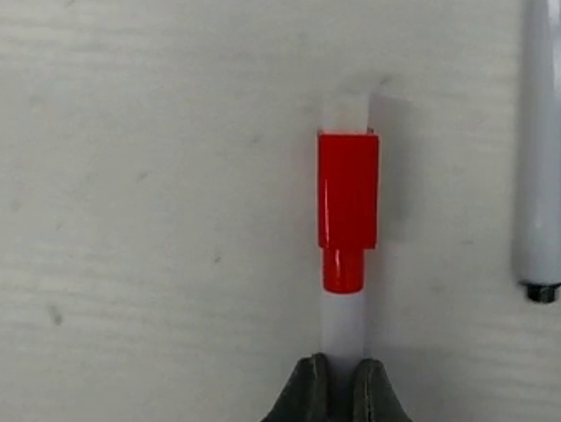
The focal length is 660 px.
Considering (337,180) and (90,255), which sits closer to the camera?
(337,180)

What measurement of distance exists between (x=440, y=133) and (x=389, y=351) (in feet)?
0.167

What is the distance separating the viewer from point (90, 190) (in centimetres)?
15.3

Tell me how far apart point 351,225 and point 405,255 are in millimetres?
22

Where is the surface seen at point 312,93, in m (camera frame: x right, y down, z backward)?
(0.007, -0.025, -0.141)

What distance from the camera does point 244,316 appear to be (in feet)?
0.500

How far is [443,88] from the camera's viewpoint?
0.136 m

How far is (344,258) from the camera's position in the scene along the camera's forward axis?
13.1cm

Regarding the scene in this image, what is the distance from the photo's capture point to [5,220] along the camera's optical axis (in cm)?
15.7

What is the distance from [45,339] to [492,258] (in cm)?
10.7

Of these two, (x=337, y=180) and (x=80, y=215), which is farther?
(x=80, y=215)

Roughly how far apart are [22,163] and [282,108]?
0.199ft

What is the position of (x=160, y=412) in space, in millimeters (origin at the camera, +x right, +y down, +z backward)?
(-29, 50, -160)

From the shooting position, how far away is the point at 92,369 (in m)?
0.161

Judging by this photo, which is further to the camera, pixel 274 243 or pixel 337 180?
pixel 274 243

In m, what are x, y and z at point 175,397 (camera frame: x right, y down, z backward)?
(-0.025, 0.045, -0.159)

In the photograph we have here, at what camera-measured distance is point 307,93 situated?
141mm

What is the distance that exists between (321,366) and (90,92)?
0.254 ft

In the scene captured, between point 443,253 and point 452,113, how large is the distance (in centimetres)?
3.0

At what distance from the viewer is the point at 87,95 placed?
0.488 feet

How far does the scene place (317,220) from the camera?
0.132 meters
